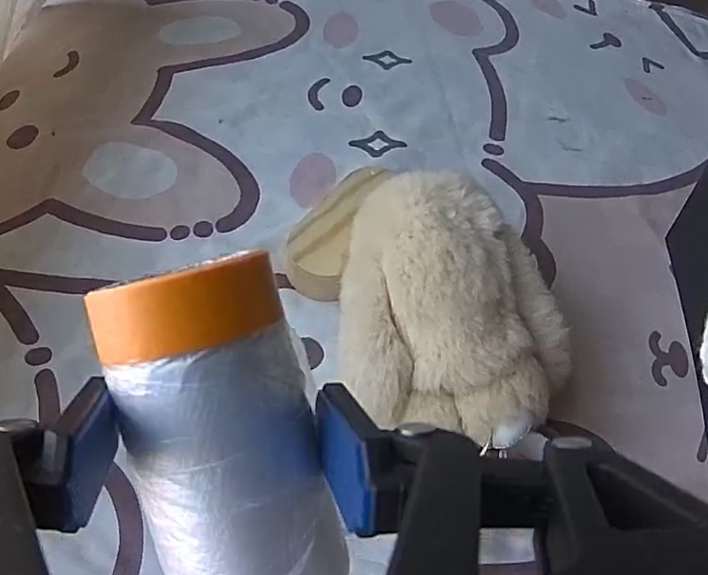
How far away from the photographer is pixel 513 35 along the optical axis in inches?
22.86

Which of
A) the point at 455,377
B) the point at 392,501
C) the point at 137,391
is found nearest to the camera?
the point at 392,501

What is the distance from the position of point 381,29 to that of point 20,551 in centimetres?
55.6

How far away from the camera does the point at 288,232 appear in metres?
0.423

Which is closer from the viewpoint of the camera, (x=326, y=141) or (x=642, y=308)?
(x=642, y=308)

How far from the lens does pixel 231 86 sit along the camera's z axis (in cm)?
50.4

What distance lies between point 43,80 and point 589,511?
0.533m

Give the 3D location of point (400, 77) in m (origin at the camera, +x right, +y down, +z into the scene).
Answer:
(0.039, -0.159, 0.527)

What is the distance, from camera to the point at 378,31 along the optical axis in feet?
1.842

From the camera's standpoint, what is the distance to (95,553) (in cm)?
30.2

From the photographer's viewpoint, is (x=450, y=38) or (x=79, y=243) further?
(x=450, y=38)

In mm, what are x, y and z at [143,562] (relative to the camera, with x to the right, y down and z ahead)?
(-93, 130, 304)

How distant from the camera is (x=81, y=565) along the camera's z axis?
298mm

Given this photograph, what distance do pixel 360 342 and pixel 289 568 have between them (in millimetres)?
194

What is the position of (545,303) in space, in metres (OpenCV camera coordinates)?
(0.096, 0.009, 0.346)

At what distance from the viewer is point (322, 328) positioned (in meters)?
0.388

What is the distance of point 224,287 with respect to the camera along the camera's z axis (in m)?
0.138

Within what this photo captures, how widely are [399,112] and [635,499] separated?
438mm

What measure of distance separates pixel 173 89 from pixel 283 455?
416mm

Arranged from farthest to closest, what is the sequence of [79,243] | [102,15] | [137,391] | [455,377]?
[102,15] > [79,243] > [455,377] > [137,391]

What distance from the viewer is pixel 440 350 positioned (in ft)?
1.053

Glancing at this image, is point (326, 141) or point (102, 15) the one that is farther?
point (102, 15)

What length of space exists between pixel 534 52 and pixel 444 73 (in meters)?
0.096
